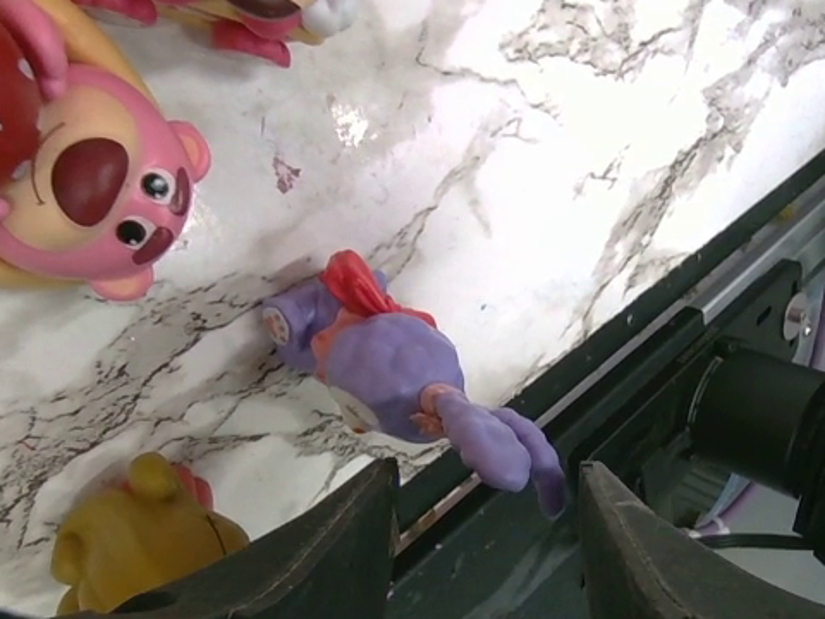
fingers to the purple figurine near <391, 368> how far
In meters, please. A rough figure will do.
0.03 m.
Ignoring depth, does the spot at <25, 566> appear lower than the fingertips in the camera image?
Yes.
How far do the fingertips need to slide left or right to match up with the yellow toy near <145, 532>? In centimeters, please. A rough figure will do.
7 cm left.
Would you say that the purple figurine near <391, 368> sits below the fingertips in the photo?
No.
